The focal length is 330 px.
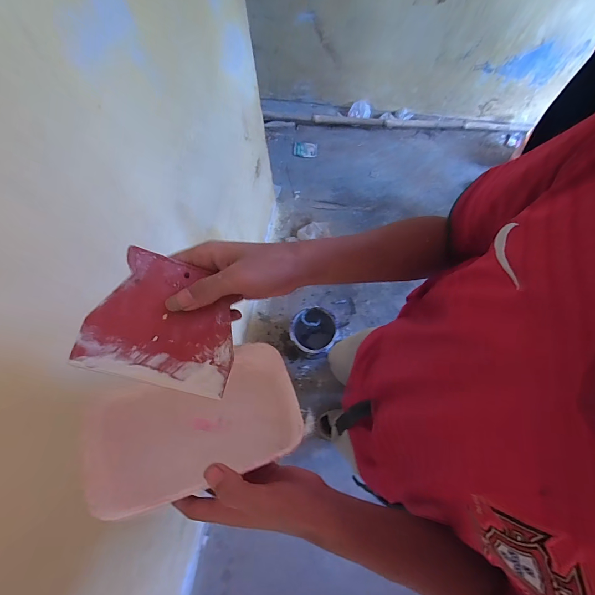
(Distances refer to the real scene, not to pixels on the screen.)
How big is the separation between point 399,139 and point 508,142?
597 millimetres

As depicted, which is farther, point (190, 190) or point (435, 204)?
point (435, 204)

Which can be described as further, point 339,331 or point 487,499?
point 339,331

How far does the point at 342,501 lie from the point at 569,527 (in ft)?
0.664

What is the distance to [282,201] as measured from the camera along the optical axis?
5.770 feet

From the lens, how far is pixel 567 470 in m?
0.180

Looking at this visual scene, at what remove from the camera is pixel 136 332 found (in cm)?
28.1

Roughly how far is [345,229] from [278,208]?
370 mm

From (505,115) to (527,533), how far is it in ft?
7.194

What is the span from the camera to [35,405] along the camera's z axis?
0.400 metres

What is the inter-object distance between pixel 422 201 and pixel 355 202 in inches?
13.66

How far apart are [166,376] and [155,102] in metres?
0.517

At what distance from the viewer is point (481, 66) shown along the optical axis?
63.99 inches

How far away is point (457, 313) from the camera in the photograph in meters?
0.278

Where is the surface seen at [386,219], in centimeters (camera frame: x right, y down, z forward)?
(45.1, -39.5, 168.2)

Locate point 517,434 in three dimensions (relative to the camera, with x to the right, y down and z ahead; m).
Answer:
(0.137, 0.085, 0.208)

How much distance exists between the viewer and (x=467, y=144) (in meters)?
1.807

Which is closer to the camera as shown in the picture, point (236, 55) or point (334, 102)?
point (236, 55)

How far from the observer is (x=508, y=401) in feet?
0.721

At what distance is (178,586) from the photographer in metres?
1.109

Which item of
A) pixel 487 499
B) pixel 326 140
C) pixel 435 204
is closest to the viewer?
pixel 487 499

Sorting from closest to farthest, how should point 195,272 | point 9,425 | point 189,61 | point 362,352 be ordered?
point 195,272
point 9,425
point 362,352
point 189,61

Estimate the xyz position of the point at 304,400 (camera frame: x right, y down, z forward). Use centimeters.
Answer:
(3.1, 42.8, 138.9)
